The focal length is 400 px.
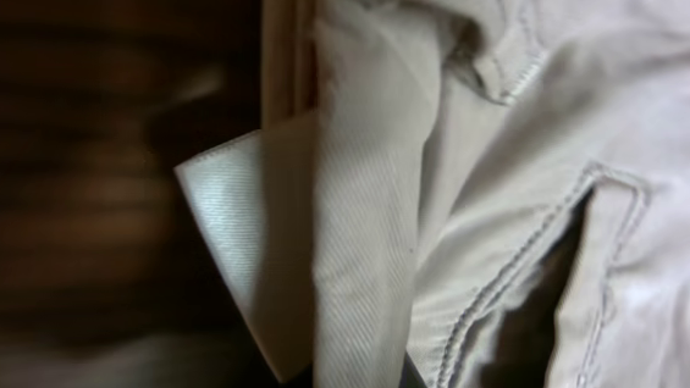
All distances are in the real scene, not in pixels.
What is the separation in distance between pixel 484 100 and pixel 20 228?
10.0 centimetres

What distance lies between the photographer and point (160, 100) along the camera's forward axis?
2.75 inches

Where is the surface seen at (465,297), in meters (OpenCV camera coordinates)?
(0.037, 0.031, 0.120)

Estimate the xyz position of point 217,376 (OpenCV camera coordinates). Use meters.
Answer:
(-0.031, 0.044, 0.095)

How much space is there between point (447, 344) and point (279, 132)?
0.09 metres

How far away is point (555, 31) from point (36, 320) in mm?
132

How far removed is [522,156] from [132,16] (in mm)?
98

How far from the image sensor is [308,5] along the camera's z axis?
0.236 ft

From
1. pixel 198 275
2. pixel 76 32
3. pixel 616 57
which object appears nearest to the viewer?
pixel 76 32

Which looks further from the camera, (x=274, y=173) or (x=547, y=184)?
(x=547, y=184)

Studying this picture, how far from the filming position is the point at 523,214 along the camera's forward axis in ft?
0.39

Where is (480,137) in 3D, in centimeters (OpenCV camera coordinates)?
(3.5, -1.5, 10.2)

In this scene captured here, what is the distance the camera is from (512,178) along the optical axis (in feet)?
0.37

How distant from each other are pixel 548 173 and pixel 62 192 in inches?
4.75

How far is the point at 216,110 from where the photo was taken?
0.07 metres

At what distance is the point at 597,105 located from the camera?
0.376 ft

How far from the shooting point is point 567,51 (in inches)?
4.14

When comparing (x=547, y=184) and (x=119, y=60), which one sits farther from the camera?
(x=547, y=184)

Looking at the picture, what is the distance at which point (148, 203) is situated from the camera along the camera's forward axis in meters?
0.07

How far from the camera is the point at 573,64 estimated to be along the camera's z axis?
10.8 cm

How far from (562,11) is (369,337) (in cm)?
9.1

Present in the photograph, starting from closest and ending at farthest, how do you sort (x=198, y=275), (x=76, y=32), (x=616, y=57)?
(x=76, y=32)
(x=198, y=275)
(x=616, y=57)

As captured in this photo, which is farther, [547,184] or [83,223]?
[547,184]
